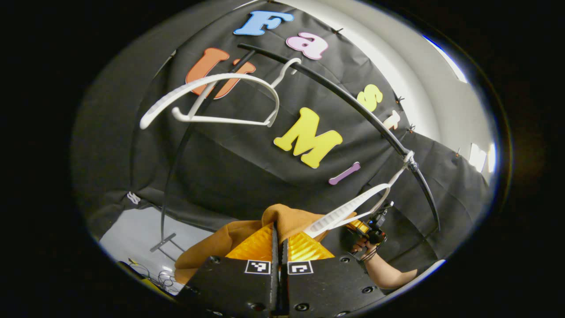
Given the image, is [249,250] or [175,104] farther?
[175,104]

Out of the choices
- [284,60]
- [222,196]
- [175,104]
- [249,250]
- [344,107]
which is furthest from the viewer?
[222,196]

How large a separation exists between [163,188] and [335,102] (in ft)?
4.289

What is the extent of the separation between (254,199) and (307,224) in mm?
816

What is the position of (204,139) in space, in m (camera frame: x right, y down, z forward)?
(-0.384, -0.129, 0.623)

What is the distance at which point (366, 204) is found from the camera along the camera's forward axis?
0.901 metres

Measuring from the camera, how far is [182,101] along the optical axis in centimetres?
49.6

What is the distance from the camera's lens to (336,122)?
73.1 centimetres

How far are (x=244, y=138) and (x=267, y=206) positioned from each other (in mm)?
559

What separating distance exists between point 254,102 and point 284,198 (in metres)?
0.691

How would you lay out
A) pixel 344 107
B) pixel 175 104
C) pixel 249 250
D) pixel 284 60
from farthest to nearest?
pixel 344 107 > pixel 175 104 > pixel 284 60 > pixel 249 250

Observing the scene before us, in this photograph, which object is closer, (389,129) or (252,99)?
(252,99)

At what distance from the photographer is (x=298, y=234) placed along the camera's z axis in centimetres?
10.9

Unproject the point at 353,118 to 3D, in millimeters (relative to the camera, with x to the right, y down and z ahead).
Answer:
(433, -301, 737)

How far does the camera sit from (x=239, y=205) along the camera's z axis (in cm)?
91.0

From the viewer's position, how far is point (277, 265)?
67 millimetres

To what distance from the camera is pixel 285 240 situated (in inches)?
3.88

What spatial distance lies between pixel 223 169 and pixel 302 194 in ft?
1.794

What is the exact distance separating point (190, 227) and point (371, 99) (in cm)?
173.4

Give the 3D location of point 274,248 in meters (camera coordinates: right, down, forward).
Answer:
(-0.005, 0.072, 0.085)

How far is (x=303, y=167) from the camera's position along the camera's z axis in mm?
828

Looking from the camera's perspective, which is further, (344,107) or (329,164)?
(329,164)

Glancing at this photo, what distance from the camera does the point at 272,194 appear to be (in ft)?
2.915
